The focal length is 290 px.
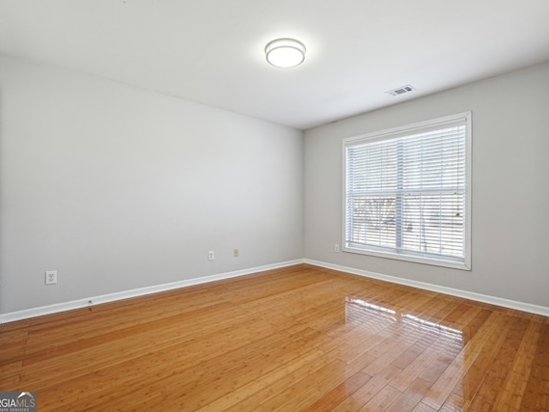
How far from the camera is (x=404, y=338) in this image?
233cm

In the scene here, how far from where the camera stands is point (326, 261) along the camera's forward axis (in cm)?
500

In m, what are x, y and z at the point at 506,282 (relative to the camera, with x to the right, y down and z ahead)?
(2.49, 0.82, 3.00)

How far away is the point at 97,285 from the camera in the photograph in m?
3.23

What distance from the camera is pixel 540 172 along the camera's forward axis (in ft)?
9.09

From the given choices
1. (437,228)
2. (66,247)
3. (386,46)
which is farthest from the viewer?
(437,228)

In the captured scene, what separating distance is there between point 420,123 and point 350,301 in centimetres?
244

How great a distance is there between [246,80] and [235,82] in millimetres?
141

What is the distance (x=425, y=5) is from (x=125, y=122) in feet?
10.4

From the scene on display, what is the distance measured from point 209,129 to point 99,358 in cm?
302

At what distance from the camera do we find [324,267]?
4981 millimetres

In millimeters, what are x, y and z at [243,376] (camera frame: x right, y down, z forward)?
(-194, 1089, 1834)

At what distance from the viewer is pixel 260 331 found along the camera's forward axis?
250 cm

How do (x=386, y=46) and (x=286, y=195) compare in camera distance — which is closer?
(x=386, y=46)

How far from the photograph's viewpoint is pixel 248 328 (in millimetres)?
2558

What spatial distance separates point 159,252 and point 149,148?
130cm

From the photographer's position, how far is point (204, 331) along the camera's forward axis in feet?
8.24

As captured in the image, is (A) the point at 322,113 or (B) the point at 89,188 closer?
(B) the point at 89,188

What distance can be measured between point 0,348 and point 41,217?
121cm

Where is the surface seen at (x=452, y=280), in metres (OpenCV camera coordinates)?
(2.17, 0.90, 3.42)

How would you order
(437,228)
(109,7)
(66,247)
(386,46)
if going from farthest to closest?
(437,228) → (66,247) → (386,46) → (109,7)

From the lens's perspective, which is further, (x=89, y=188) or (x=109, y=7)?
(x=89, y=188)

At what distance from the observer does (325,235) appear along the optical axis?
16.5 ft
